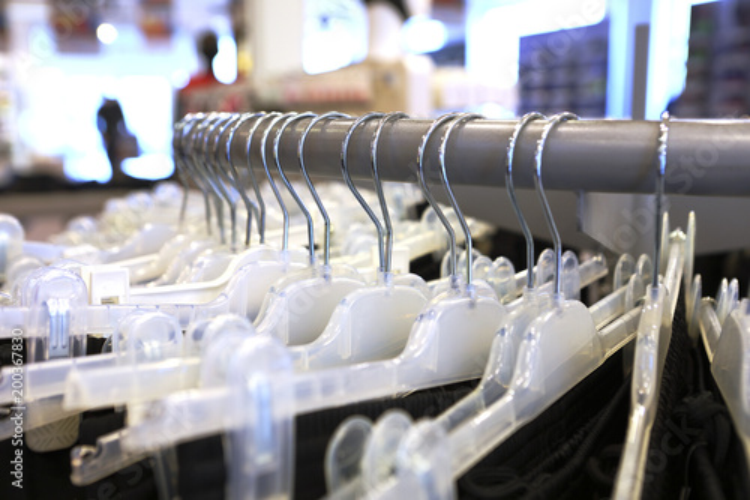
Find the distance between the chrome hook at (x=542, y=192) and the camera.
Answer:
The distance from the camera to the chrome hook at (x=542, y=192) is 517 millimetres.
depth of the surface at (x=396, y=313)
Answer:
Measured from the camera, the surface at (x=396, y=313) is 541 millimetres away.
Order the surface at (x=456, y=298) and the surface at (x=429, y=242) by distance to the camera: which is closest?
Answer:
Between the surface at (x=456, y=298) and the surface at (x=429, y=242), the one more in the foreground is the surface at (x=456, y=298).
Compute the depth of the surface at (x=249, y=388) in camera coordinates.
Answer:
The estimated depth of the surface at (x=249, y=388) from the camera is 472 millimetres.
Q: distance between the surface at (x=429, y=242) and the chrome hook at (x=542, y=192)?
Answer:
The Euclidean distance from the surface at (x=429, y=242) to the chrome hook at (x=542, y=192) measures 131 millimetres.
